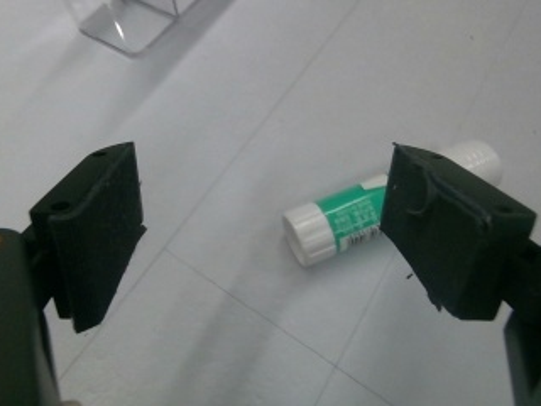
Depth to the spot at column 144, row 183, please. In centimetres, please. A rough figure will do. 19 centimetres
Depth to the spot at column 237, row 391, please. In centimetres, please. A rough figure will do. 15 centimetres
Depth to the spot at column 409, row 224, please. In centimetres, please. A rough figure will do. 10 centimetres
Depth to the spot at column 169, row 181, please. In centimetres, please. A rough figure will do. 19 centimetres
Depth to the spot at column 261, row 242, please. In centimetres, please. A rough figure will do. 18 centimetres
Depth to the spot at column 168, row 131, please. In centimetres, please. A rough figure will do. 20 centimetres
